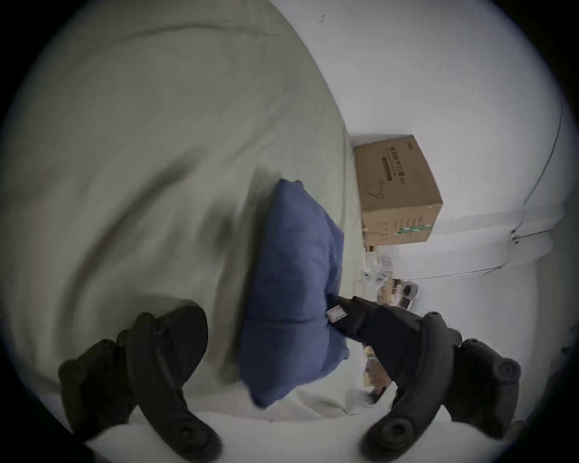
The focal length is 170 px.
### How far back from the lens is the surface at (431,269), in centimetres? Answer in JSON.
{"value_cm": 216.2}

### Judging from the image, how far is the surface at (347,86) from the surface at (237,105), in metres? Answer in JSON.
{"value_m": 1.027}

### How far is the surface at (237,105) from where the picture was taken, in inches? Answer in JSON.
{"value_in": 5.2}

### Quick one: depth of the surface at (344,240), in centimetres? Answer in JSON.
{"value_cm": 45.0}

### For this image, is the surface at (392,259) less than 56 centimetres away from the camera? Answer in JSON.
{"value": false}

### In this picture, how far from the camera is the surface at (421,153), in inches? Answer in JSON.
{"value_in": 33.0}

